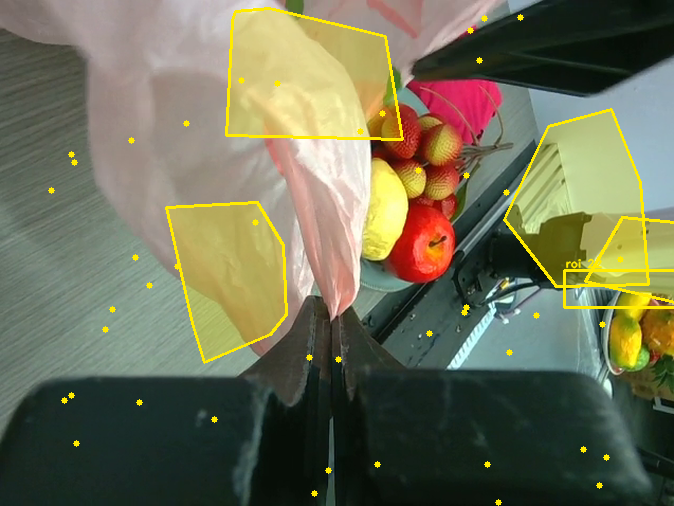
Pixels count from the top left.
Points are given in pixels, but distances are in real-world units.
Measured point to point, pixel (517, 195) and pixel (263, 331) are 61 cm apart.
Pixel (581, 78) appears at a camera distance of 17 cm.
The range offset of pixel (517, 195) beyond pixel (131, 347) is 38 cm.
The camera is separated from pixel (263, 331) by 16 cm.
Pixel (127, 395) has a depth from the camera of 3 cm.
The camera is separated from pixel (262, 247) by 16 cm.
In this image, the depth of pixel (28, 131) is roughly 25 cm.
